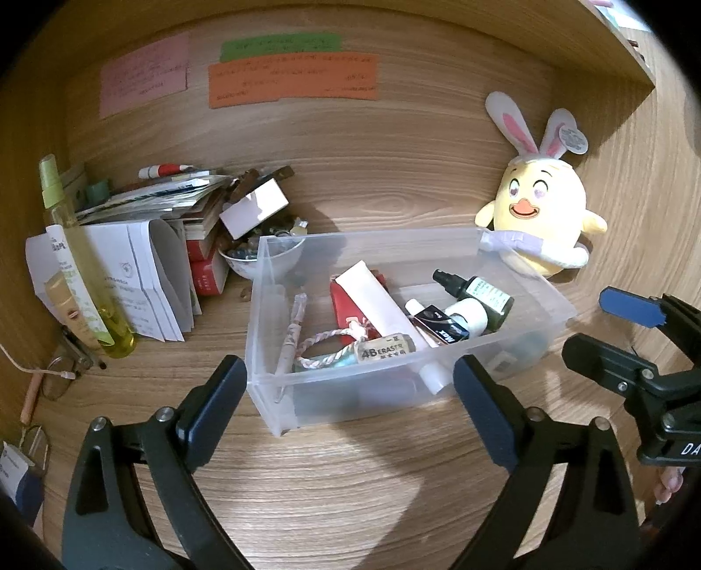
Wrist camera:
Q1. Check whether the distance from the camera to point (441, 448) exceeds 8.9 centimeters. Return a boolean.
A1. true

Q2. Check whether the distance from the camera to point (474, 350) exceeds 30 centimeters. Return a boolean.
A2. false

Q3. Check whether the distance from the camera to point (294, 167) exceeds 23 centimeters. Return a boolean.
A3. true

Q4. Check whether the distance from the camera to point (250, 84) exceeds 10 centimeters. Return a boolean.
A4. true

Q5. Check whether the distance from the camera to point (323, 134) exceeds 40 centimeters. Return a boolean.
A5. false

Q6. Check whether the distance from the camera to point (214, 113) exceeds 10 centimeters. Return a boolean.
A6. true

